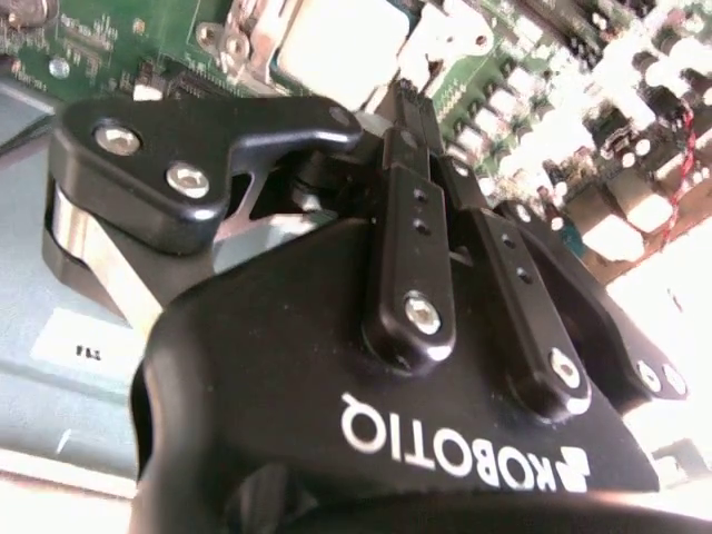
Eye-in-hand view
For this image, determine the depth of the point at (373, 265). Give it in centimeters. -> 7.3
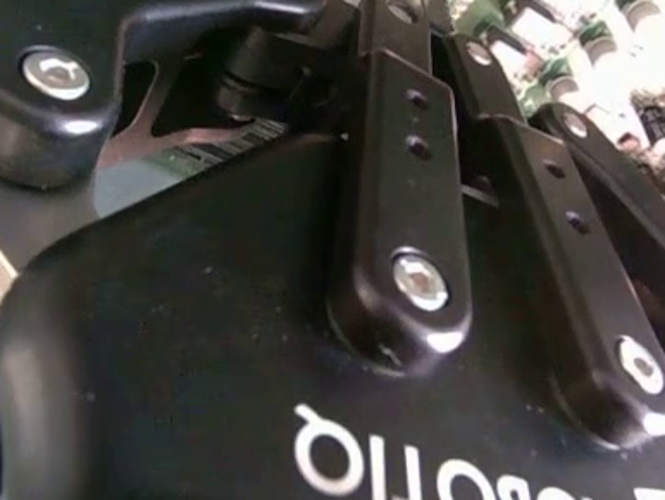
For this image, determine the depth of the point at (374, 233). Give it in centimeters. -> 6.8
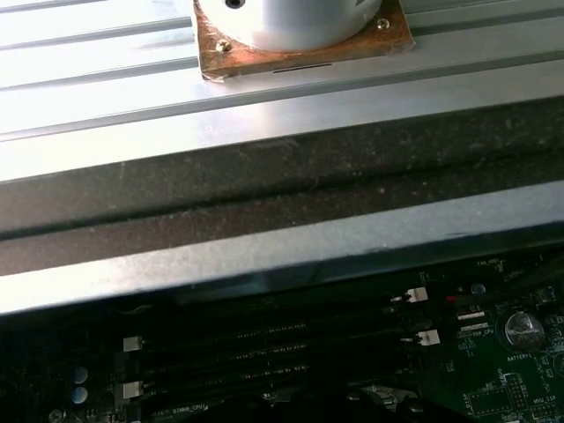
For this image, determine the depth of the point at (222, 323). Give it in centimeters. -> 18.4
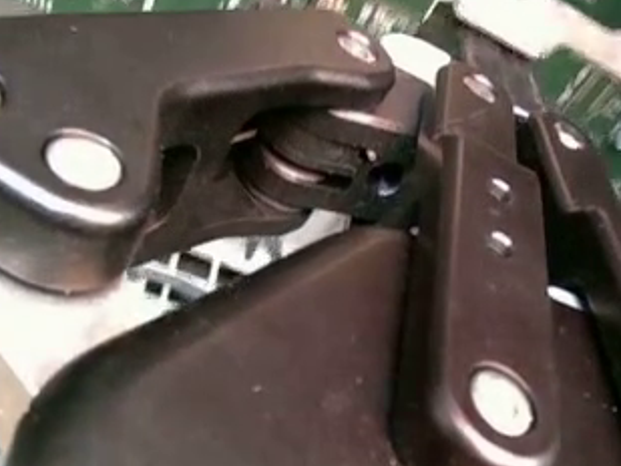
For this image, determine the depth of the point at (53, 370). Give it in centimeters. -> 6.7
